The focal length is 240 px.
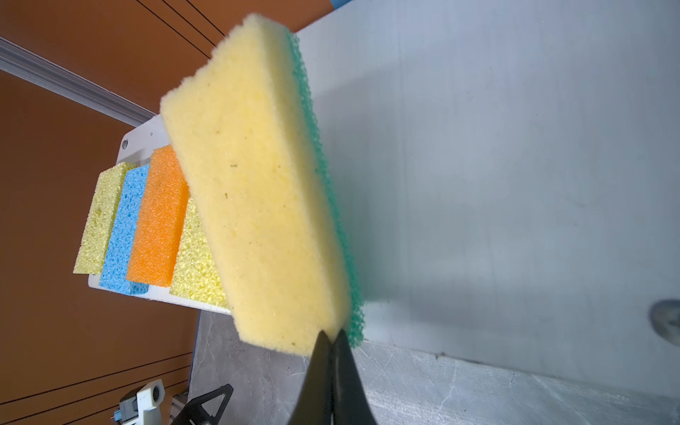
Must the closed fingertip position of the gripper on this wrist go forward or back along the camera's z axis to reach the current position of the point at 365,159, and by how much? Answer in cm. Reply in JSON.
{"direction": "forward", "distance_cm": 3.8}

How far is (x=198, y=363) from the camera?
0.678 meters

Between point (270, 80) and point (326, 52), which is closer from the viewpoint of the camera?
point (270, 80)

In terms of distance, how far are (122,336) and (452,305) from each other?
0.836 m

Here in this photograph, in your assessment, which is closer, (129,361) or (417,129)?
(417,129)

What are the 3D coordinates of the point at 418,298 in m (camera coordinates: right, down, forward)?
(0.038, 0.038, 0.104)

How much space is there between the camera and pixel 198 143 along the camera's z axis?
0.100m

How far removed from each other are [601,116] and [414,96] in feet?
0.232

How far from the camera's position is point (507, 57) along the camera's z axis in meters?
0.106

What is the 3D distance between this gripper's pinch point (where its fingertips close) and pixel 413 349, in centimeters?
3.7

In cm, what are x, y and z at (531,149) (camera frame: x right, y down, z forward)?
(7.9, -2.1, 9.4)

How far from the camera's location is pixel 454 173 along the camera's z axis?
0.107 meters

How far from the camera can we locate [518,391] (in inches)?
13.09

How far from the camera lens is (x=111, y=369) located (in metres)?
0.596

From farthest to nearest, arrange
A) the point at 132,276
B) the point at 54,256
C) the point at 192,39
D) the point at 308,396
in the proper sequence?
the point at 54,256 → the point at 192,39 → the point at 132,276 → the point at 308,396

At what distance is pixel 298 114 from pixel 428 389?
1.524ft

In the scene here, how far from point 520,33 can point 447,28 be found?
1.30 inches

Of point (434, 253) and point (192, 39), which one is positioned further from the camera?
point (192, 39)

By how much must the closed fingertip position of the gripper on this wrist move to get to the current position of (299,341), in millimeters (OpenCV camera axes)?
(-12, 0, 1)

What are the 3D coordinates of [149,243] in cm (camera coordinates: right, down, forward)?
(-15.3, 2.9, 20.0)

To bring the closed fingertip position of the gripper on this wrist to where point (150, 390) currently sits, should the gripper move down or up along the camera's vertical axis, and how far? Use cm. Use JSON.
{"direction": "down", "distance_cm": 21.9}

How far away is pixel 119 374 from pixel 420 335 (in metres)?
0.849

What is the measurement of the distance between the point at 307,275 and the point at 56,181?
2.501 feet

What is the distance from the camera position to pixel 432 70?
123 millimetres

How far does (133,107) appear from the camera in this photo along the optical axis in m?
0.651

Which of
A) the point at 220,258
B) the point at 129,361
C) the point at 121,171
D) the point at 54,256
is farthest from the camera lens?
the point at 129,361

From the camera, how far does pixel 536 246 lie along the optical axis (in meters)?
0.087
